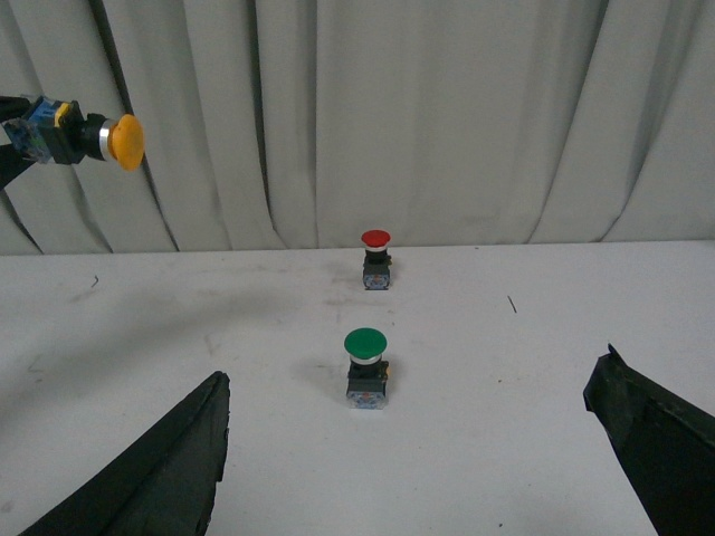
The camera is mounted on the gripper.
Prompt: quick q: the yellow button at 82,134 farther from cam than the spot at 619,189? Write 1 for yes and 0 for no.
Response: 0

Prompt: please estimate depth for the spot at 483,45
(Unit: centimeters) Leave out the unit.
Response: 52.3

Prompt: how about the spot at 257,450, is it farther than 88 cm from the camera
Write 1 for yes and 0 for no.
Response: 0

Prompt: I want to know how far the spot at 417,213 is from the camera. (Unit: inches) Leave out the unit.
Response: 26.1

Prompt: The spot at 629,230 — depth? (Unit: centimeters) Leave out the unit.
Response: 67.7

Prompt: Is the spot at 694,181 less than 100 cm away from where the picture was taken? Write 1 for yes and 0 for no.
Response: 1

